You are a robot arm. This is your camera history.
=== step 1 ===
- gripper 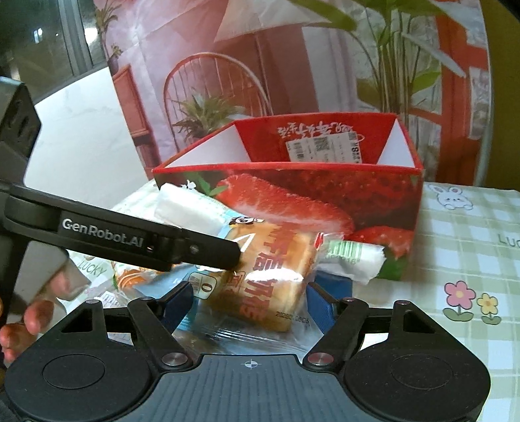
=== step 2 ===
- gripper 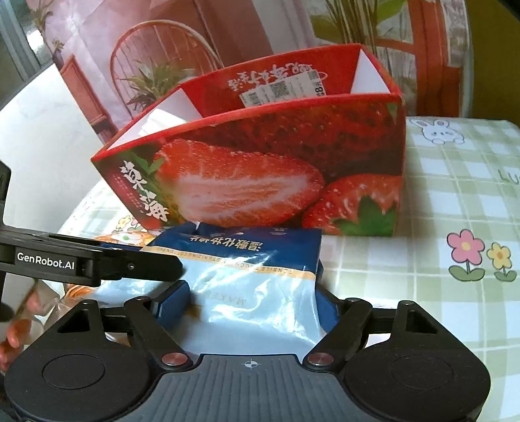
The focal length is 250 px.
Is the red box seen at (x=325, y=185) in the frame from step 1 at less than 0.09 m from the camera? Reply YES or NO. NO
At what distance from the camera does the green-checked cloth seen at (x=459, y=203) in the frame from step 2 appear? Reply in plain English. Depth: 0.198 m.
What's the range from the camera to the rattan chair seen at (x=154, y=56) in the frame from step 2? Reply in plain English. Around 0.496 m.
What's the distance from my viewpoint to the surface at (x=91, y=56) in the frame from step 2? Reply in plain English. It's about 0.549 m away.
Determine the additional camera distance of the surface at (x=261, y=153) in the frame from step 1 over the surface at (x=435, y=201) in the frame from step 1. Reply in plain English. 0.147 m more distance.
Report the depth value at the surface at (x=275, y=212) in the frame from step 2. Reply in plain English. Maybe 0.221 m.
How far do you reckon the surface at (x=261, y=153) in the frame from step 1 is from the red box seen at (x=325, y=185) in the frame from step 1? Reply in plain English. That's roughly 0.291 m.
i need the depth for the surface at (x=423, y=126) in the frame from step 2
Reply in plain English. The depth is 0.313 m.
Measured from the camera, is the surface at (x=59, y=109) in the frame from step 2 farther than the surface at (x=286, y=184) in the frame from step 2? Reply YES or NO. YES
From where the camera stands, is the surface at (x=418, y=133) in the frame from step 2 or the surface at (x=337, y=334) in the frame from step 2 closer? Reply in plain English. The surface at (x=337, y=334) in the frame from step 2.
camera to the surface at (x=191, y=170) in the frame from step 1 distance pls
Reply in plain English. Estimated at 0.273 m.
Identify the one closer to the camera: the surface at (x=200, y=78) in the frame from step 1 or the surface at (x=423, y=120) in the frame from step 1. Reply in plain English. The surface at (x=423, y=120) in the frame from step 1 is nearer.
